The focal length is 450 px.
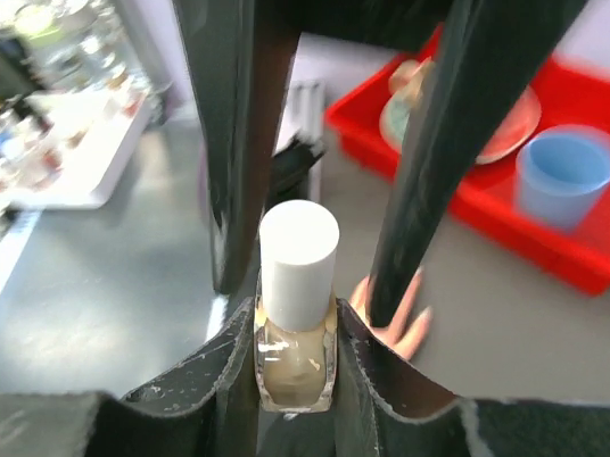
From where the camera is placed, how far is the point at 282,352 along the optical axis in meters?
0.107

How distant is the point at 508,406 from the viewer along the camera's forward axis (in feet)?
0.111

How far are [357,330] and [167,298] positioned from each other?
520 millimetres

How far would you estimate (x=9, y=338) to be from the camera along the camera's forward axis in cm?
59.5

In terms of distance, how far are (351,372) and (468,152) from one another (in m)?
0.051

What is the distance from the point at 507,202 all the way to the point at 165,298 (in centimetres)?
47.3

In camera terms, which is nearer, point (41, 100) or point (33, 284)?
point (33, 284)

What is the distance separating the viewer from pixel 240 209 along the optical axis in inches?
3.98

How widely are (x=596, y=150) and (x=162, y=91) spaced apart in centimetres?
71.5

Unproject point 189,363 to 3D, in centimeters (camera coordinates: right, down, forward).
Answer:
(-2.4, 2.8, 9.2)

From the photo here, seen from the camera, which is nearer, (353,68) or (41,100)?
(353,68)

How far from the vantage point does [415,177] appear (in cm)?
9.6

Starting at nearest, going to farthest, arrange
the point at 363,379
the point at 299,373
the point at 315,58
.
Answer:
the point at 363,379, the point at 299,373, the point at 315,58

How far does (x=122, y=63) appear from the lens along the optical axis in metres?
0.855

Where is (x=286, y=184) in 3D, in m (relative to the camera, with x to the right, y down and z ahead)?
(-0.023, -0.054, 0.556)

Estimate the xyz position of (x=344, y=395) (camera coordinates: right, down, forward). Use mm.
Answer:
(9, 38, 101)

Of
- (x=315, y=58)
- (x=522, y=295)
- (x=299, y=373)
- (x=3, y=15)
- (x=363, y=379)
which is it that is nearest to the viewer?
(x=363, y=379)

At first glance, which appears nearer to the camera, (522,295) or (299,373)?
(299,373)

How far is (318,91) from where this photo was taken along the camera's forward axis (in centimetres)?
83.2

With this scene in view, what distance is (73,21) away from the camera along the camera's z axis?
0.790m

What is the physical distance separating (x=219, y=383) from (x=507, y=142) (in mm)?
652

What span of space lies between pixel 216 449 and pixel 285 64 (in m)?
0.086

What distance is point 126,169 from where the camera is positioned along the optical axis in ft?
2.564
